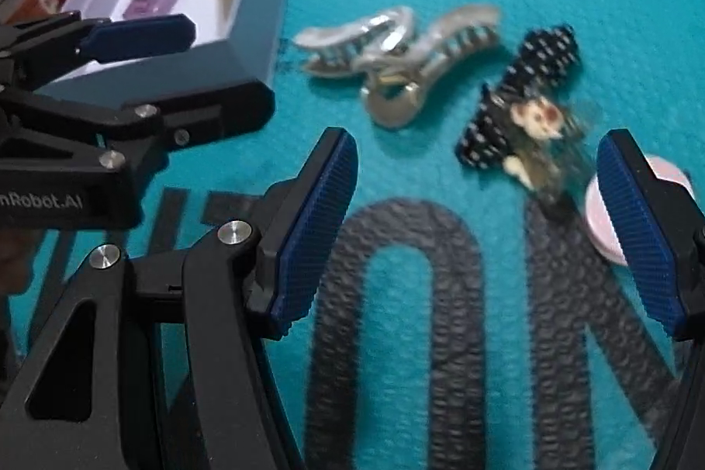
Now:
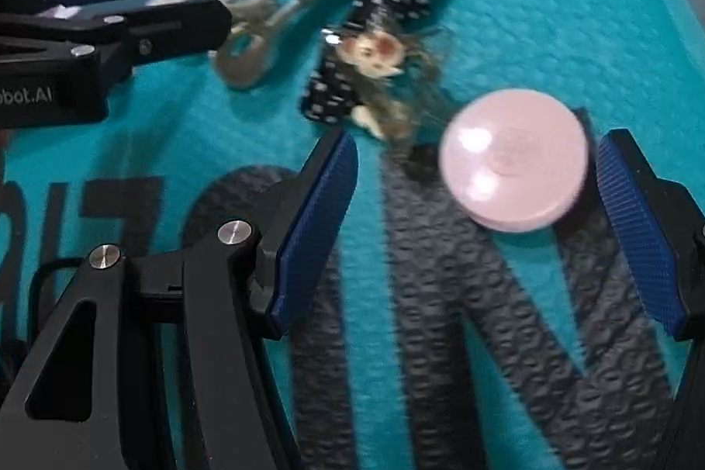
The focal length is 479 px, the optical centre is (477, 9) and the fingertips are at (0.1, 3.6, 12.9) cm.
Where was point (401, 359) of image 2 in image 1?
[533, 363]
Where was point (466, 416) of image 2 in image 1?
[581, 408]
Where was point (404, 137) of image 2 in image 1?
[550, 185]
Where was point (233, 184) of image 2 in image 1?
[382, 211]
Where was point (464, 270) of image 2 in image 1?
[590, 292]
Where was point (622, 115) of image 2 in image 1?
out of view
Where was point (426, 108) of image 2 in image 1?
[573, 164]
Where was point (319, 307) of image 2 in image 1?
[461, 319]
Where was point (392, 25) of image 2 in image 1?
[546, 94]
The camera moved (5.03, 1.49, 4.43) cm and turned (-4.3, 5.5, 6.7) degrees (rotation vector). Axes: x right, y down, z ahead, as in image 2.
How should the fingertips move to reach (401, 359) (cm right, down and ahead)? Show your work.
Match in image 1: (533, 363)
Lens distortion: too large to triangulate
Depth: about 13.0 cm
Right of the camera: about -2.6 cm
Down from the camera: about 12.0 cm
Offset = (right, down, depth) - fingertips = (-2.6, 12.0, 13.0) - (0.1, 3.6, 12.9) = (-2.7, 8.4, 0.1) cm
Is that point where the fingertips would close? no
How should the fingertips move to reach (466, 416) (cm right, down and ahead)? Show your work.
Match in image 1: (581, 408)
Lens distortion: too large to triangulate
Depth: about 11.3 cm
Right of the camera: about -0.3 cm
Down from the camera: about 13.2 cm
Offset = (right, down, depth) - fingertips = (-0.3, 13.2, 11.3) - (0.1, 3.6, 12.9) = (-0.4, 9.6, -1.6) cm
Is that point where the fingertips would close? no
